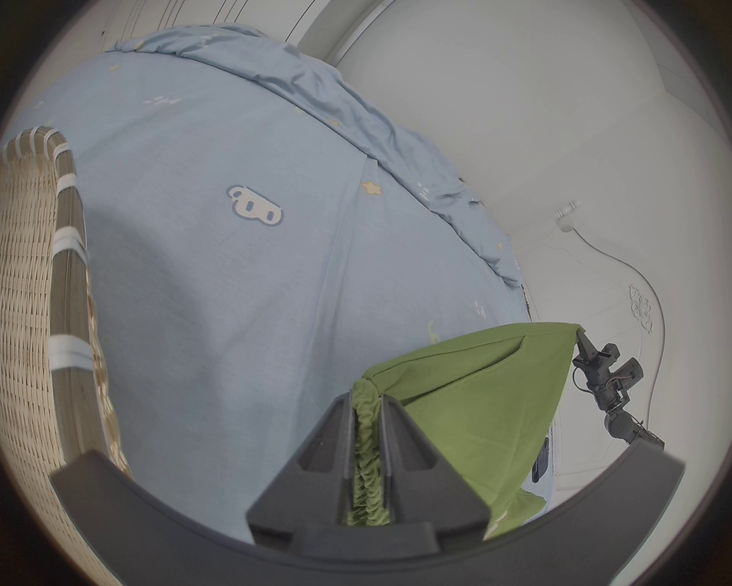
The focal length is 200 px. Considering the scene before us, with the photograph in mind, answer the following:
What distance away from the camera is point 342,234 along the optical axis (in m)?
0.196

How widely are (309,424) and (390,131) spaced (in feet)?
1.650

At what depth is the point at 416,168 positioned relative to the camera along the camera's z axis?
0.386 metres

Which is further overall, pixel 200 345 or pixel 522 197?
pixel 522 197

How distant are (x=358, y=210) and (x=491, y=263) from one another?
559 mm

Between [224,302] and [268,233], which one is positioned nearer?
[224,302]

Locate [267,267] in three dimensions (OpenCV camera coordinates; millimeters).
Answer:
(-71, -19, 133)

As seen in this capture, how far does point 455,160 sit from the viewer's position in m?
1.167

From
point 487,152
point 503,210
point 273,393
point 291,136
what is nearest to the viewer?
point 273,393

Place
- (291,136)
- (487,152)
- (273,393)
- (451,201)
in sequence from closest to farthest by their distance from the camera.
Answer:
(273,393)
(291,136)
(451,201)
(487,152)

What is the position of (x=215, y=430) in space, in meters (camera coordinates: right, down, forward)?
(-0.078, 0.071, 0.074)

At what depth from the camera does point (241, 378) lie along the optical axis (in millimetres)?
95

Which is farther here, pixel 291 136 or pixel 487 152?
pixel 487 152

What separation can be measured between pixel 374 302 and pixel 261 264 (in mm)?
103

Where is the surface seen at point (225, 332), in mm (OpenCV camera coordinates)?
(-82, 23, 99)

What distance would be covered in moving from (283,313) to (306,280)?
0.034 m

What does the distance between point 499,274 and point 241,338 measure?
2.518 ft

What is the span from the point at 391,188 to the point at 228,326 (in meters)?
0.337

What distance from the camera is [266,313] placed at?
120mm

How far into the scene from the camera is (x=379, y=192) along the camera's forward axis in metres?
0.293

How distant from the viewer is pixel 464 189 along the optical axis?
0.521 meters

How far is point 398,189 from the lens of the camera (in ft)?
1.154

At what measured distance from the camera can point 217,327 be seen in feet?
0.319
